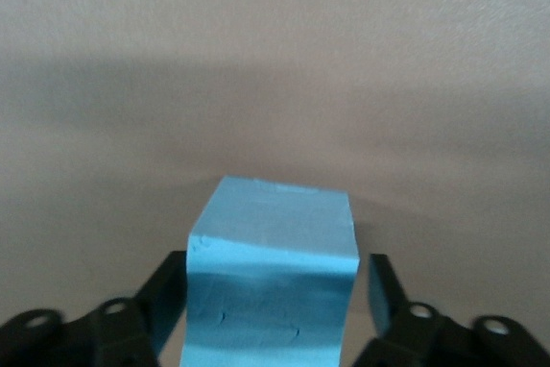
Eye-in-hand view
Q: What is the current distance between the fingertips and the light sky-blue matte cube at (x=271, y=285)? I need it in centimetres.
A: 3.9 centimetres.
